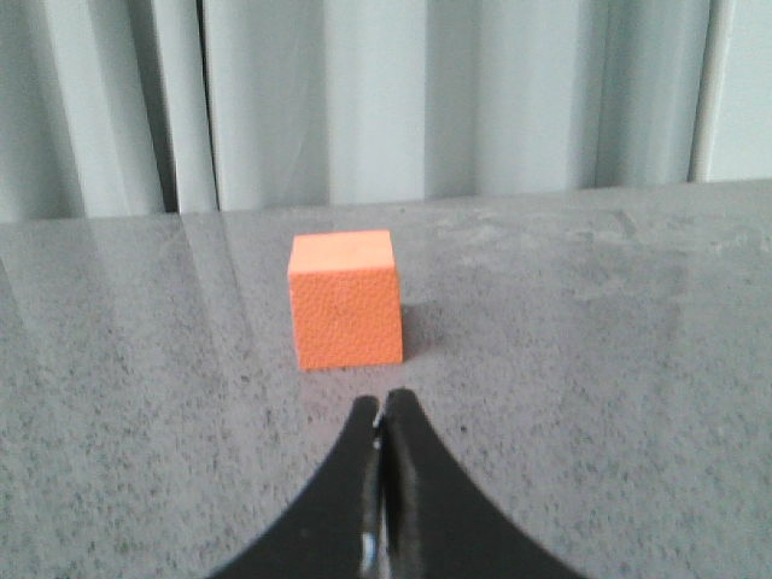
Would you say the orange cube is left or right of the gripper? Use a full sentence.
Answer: To line up with the orange cube, the gripper must shift left.
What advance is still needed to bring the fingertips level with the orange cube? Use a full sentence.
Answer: The fingertips would draw even with the orange cube after a forward move of 19.6 cm.
